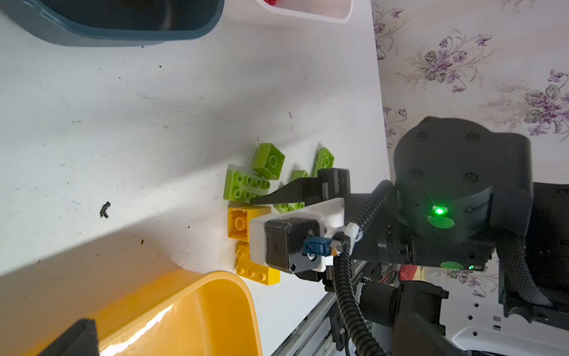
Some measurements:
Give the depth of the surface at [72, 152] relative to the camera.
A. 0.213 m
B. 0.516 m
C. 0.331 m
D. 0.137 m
A. 0.213 m

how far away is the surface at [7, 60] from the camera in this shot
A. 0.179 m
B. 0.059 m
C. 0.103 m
A. 0.179 m

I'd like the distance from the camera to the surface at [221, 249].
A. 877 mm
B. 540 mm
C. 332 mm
C. 332 mm

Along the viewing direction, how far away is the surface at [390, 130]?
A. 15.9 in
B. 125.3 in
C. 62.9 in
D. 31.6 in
D. 31.6 in

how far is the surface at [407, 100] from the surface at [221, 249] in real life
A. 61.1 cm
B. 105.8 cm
A. 61.1 cm

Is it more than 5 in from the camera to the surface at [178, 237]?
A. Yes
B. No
A. Yes

